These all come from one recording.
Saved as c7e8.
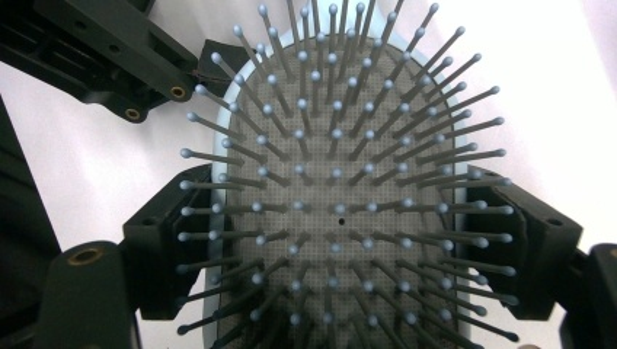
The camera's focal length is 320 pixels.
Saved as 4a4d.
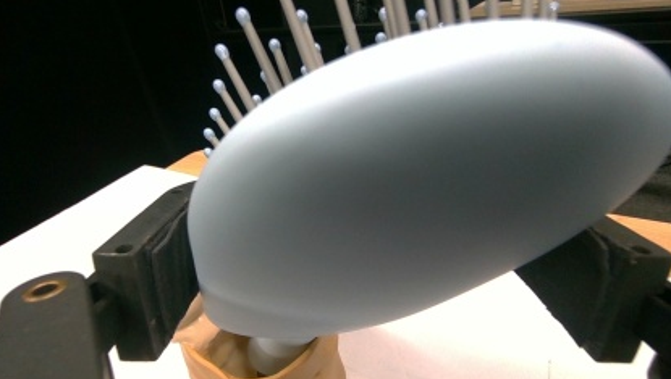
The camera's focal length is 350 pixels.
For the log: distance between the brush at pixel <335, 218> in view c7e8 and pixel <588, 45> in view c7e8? roughly 14.5 cm
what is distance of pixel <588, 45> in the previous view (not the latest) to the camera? roughly 13.7 cm
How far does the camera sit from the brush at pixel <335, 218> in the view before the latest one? roughly 7.9 cm
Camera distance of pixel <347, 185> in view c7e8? roughly 8.0 cm
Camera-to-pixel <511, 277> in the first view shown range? roughly 7.3 cm
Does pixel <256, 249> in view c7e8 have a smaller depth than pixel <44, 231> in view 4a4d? yes
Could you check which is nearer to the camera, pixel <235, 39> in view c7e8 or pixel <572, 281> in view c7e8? pixel <572, 281> in view c7e8
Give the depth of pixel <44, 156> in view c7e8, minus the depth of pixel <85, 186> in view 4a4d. -93.4 cm
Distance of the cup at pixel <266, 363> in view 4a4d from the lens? roughly 15.1 cm
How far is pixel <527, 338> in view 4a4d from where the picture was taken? roughly 22.0 cm
